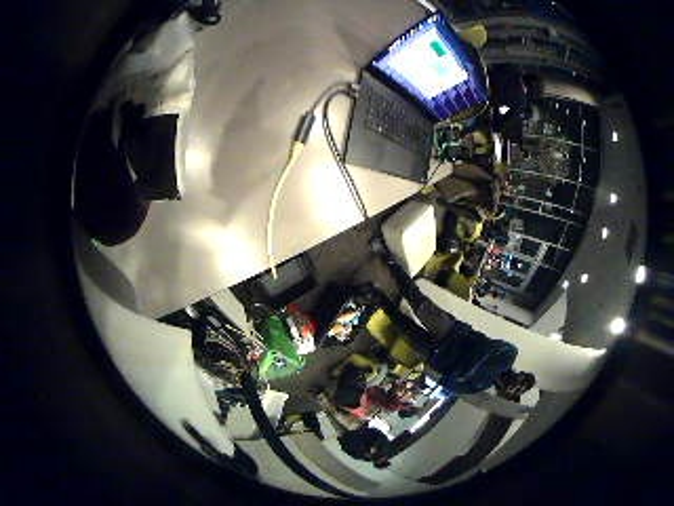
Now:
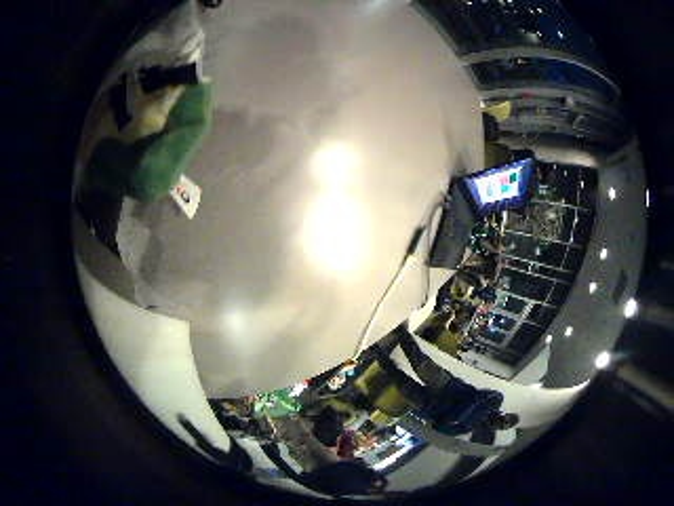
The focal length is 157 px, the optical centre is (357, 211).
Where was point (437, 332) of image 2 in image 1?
[447, 275]
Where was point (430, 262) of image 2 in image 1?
[345, 158]
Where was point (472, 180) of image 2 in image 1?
[385, 60]
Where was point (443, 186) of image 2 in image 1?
[345, 77]
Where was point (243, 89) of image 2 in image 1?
out of view
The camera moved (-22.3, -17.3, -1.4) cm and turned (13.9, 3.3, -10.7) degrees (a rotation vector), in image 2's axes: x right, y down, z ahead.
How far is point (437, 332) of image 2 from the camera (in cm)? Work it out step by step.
In image 1: (447, 275)
Lens distortion: too large to triangulate
Depth: about 196.3 cm
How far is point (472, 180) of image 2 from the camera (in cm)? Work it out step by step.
In image 1: (385, 60)
Lens distortion: too large to triangulate
Depth: about 38.1 cm
